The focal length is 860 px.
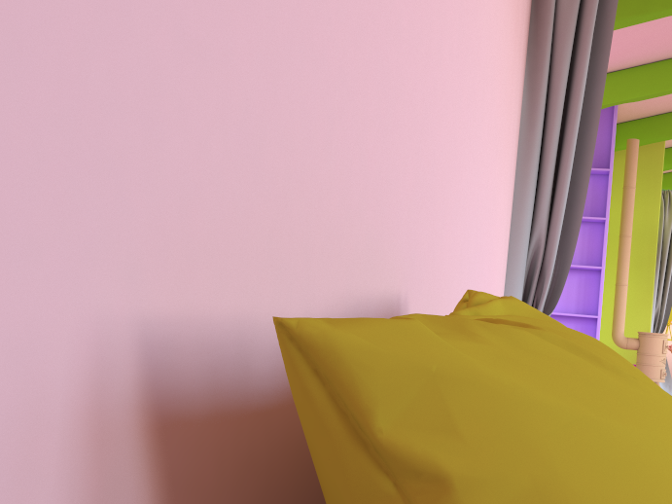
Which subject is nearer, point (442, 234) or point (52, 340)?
point (52, 340)

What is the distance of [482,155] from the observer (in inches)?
104

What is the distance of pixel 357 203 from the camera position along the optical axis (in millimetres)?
1269

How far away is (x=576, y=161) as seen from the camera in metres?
3.88

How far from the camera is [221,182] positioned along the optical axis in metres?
0.80

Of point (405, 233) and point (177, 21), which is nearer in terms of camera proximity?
point (177, 21)

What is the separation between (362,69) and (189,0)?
1.80ft

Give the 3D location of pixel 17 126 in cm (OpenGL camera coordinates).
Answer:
(-19, 7, -52)

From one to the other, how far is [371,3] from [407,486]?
839mm

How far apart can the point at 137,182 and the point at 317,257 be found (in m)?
0.46

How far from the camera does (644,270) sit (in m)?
10.0

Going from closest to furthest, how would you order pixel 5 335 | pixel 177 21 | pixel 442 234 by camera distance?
pixel 5 335, pixel 177 21, pixel 442 234

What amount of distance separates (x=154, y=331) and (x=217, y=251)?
13 cm

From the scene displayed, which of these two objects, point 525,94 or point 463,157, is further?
point 525,94

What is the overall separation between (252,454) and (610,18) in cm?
345

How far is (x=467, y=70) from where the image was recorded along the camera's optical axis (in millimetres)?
2214

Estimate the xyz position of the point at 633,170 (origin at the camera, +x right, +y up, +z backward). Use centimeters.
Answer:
(308, 84, -881)

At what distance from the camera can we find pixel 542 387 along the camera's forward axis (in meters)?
0.70

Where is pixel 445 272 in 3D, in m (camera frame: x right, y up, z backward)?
(0.27, -0.05, -2.11)

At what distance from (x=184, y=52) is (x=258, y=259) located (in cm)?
25

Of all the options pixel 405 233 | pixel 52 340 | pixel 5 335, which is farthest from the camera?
pixel 405 233

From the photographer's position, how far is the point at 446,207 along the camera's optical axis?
2.05m

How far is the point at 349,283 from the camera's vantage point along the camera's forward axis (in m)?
1.26
